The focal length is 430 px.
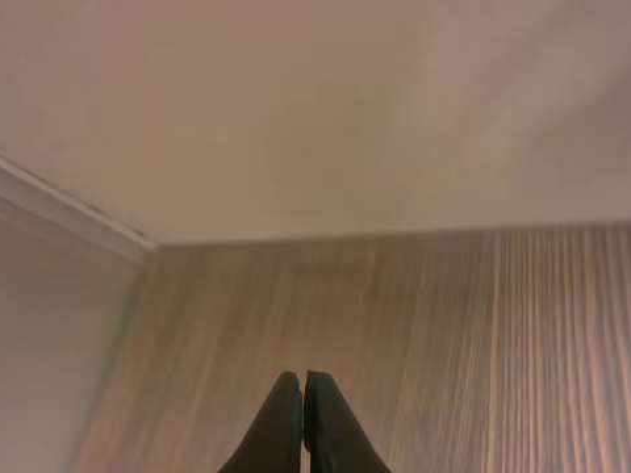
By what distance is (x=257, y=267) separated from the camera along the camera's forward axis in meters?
0.552

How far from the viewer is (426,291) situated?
16.39 inches

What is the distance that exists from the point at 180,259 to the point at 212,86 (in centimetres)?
39.6

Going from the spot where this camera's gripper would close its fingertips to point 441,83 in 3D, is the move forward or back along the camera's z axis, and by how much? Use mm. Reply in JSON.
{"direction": "forward", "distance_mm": 159}

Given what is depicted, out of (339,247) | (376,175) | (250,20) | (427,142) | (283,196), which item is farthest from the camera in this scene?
(339,247)

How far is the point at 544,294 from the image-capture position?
1.182ft

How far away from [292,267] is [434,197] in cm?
20.9

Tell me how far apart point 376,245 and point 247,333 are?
187 millimetres

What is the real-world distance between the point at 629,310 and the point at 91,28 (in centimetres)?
43.4

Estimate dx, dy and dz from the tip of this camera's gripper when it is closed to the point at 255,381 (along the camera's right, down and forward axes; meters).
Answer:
(-0.064, 0.127, 0.377)

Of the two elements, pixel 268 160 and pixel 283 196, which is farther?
pixel 283 196

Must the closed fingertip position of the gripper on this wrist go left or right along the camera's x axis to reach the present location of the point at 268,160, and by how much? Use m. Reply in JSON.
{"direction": "left", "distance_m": 0.039}

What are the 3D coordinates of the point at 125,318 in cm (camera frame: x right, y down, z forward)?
(-29.1, 12.6, 64.6)

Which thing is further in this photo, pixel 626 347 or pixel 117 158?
pixel 117 158

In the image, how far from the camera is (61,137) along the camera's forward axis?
16.45 inches

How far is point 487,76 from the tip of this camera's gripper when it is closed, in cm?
21.8

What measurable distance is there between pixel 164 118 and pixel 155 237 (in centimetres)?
33.1

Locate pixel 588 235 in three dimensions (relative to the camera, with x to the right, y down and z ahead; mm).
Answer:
(231, -1, 362)

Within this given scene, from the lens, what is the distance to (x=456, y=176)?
0.339 metres

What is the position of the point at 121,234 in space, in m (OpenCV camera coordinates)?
(-0.295, -0.003, 0.642)

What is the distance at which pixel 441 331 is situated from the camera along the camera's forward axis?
0.391 m

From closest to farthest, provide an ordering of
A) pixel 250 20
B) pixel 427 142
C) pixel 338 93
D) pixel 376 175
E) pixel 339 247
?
pixel 250 20
pixel 338 93
pixel 427 142
pixel 376 175
pixel 339 247

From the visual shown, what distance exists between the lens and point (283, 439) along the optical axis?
0.063 meters

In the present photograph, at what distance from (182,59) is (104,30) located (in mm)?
52

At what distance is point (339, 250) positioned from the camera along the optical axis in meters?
0.494

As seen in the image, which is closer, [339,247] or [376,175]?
[376,175]

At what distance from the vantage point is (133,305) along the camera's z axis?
0.654 m
